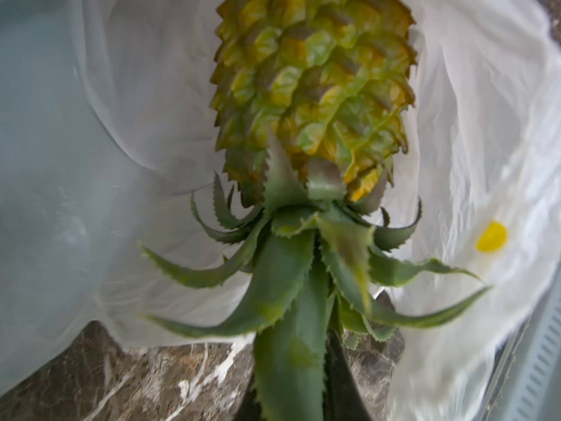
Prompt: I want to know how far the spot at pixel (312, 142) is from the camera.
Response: It's 0.082 m away.

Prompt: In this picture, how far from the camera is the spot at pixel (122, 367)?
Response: Approximately 0.184 m.

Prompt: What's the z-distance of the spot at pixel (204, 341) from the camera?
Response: Somewhere near 0.191 m.

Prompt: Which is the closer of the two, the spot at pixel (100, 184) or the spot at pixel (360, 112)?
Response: I'd say the spot at pixel (360, 112).

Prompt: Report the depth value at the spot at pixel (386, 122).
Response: Approximately 0.086 m.

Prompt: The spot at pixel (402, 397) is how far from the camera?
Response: 0.077 m from the camera.

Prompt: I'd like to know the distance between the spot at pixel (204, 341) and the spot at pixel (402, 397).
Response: Just about 0.156 m.

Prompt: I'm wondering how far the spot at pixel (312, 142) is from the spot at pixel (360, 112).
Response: About 0.021 m, straight-line.

